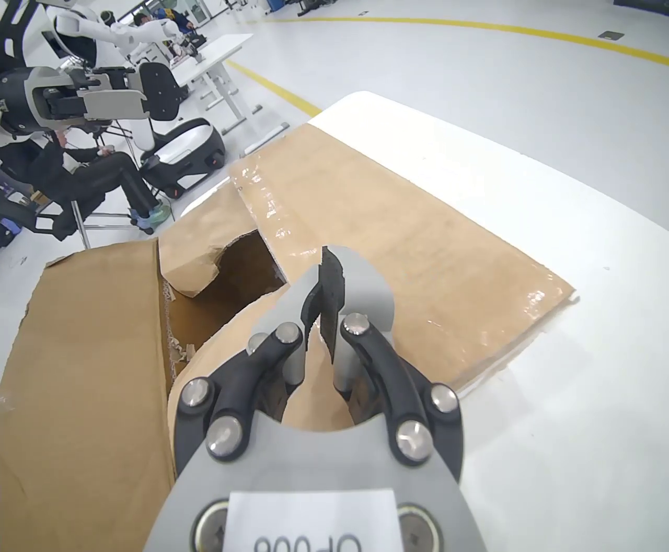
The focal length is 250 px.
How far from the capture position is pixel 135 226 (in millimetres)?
1902

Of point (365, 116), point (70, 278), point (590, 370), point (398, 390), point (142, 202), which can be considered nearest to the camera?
point (398, 390)

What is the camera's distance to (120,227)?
2081mm

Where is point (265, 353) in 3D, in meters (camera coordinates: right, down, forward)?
(-0.018, 0.026, 0.078)

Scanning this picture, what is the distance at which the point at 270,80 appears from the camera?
2.71 m

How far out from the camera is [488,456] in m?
0.21

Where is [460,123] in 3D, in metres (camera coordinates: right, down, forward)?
(0.730, -0.781, 1.287)

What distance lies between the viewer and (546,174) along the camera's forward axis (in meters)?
0.31

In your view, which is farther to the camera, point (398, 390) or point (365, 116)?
point (365, 116)

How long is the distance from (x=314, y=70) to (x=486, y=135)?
1.96 meters

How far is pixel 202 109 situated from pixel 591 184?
373.6 centimetres

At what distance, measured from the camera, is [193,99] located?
3.47 meters

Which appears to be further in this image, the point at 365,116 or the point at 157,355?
the point at 365,116

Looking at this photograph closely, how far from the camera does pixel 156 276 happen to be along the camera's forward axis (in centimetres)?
26.7

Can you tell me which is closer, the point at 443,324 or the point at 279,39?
the point at 443,324

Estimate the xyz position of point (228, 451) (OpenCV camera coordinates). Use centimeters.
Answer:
(-2.2, 4.1, 5.5)

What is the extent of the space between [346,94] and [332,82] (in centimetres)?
33.5

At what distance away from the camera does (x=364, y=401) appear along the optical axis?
81 mm

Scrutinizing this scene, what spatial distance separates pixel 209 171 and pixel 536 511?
93.30 inches

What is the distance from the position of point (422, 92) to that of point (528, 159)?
1.60 metres

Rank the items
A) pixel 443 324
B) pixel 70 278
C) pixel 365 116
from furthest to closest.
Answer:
pixel 365 116 > pixel 70 278 > pixel 443 324

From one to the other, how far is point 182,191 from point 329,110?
1824 mm

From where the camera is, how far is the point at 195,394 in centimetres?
6.7
